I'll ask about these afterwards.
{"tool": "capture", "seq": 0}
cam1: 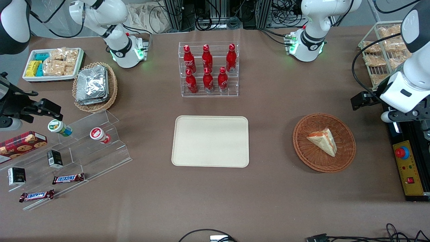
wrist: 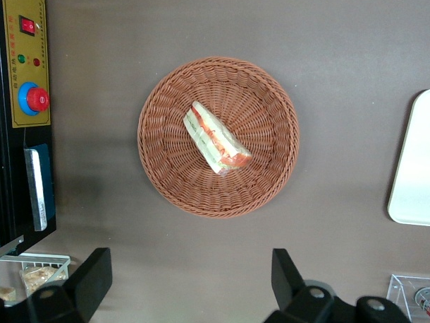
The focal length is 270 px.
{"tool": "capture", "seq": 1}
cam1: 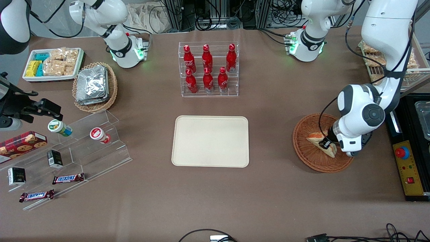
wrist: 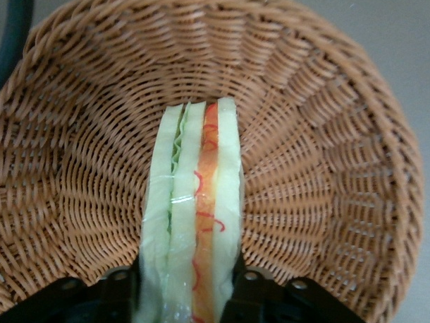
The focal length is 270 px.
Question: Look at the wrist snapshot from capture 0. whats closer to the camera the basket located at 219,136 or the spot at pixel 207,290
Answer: The basket located at 219,136

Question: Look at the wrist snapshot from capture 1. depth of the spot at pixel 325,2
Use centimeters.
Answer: 20 cm

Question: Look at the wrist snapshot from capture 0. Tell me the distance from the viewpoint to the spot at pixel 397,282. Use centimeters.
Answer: 59 cm

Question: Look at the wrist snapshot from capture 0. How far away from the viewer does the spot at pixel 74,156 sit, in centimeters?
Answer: 58 cm

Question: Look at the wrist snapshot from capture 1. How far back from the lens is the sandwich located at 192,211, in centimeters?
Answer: 14 cm

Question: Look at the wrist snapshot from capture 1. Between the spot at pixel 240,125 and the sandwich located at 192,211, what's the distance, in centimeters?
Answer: 8 cm

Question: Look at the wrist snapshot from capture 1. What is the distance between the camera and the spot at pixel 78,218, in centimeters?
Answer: 22 cm

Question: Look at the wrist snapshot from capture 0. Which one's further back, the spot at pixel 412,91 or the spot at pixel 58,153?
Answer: The spot at pixel 58,153

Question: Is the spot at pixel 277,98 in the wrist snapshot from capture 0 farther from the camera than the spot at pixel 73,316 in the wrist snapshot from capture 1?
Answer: Yes

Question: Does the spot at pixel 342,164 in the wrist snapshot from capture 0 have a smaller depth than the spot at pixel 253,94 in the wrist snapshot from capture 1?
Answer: No

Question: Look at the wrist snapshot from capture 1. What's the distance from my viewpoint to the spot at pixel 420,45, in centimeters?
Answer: 20 cm

